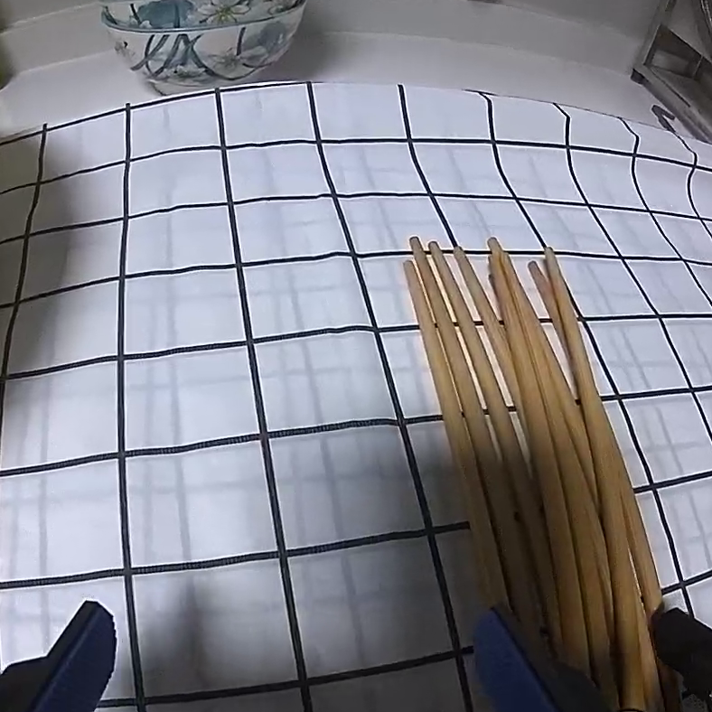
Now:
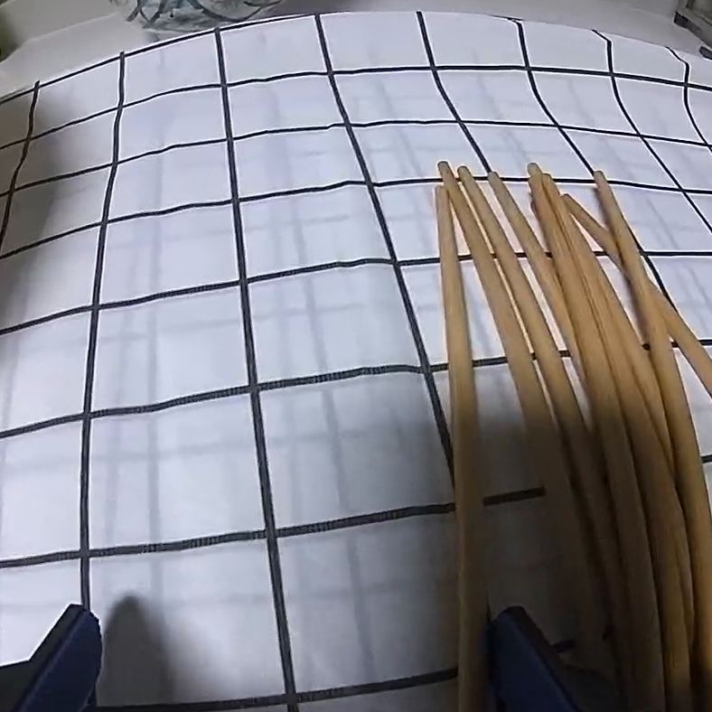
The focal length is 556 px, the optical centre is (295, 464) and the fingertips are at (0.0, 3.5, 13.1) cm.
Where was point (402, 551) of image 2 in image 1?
[387, 567]
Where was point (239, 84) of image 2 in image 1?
[237, 147]
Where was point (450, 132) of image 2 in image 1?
[422, 205]
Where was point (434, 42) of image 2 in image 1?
[411, 115]
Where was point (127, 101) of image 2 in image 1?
[134, 155]
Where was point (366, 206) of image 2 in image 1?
[351, 276]
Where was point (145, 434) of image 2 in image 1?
[173, 471]
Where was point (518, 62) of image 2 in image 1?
[485, 136]
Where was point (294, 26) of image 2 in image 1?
[287, 93]
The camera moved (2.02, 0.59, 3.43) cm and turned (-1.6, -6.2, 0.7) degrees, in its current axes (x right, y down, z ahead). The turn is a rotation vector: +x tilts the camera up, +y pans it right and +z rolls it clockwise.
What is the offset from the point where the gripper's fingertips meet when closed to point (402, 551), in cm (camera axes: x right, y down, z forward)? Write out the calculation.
Match in image 1: (387, 567)
Lens distortion: small
Without the rotation = (387, 567) rotated by (1.6, 6.2, -0.7) degrees = (451, 552)
Parallax in x = 451 - 402 = 49 px
Pixels from centre = 451 - 295 = 156 px
Depth = (focal length * move right - pixels from centre * move ahead) / parallax = (556 * 2.02 - 156 * 3.43) / 49 = (1123.12 - 535.08) / 49 = 588.04 / 49 = 12.0 cm
Right of the camera = (x - centre x) * depth / focal length = (402 - 295) * 12.0 / 556 = 2.3 cm
Down from the camera = (y - centre y) * depth / focal length = (551 - 464) * 12.0 / 556 = 1.9 cm
From the fingertips = (right, down, depth) - fingertips = (2.3, 1.9, 12.0) - (0.0, 3.5, 13.1) = (2.3, -1.6, -1.1) cm
Between the fingers? no
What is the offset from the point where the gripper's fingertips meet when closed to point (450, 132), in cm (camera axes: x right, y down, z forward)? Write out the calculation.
Match in image 1: (422, 205)
Lens distortion: too large to triangulate
Depth ≈ 18.6 cm
Right of the camera ≈ 6.1 cm
Down from the camera ≈ -13.2 cm
From the fingertips = (right, down, depth) - fingertips = (6.1, -13.2, 18.6) - (0.0, 3.5, 13.1) = (6.1, -16.7, 5.5) cm
Between the fingers? no
